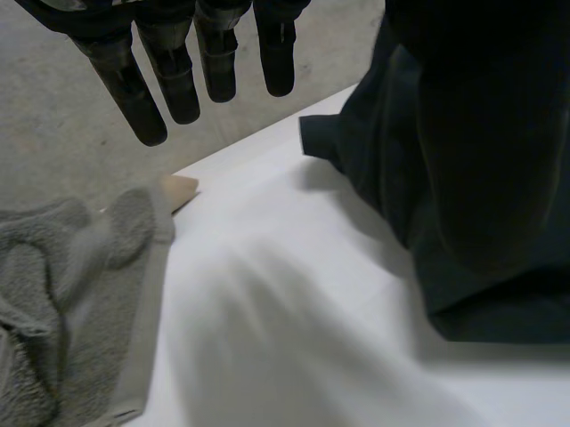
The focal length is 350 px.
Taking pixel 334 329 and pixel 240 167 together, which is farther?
pixel 240 167

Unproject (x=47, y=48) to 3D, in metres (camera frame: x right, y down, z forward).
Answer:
(-0.364, -0.257, 0.529)

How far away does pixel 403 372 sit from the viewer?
160 millimetres

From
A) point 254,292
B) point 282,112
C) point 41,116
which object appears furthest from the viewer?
point 282,112

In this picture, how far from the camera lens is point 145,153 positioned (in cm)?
63.4

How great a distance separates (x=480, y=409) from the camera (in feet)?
0.451

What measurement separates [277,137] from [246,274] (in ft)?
1.242

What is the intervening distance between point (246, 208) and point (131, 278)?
0.430 ft

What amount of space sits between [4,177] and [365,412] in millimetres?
640

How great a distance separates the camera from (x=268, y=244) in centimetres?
29.5

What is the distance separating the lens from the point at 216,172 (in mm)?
549

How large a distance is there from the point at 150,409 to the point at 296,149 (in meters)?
0.379

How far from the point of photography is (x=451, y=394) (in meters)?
0.145

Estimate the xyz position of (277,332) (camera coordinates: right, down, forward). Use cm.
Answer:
(-0.5, 6.8, 20.6)

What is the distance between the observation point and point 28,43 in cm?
51.7

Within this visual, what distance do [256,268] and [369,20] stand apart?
0.722 meters

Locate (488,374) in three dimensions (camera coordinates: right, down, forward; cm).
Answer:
(8.6, 6.8, 14.8)

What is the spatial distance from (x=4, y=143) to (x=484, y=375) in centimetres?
67.4

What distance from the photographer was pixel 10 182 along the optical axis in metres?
0.552

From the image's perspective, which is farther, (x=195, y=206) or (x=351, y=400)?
(x=195, y=206)

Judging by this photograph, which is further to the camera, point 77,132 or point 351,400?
point 77,132

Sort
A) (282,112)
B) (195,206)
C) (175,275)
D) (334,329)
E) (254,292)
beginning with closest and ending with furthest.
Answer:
(334,329), (254,292), (175,275), (195,206), (282,112)

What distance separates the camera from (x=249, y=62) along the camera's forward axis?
0.675 meters
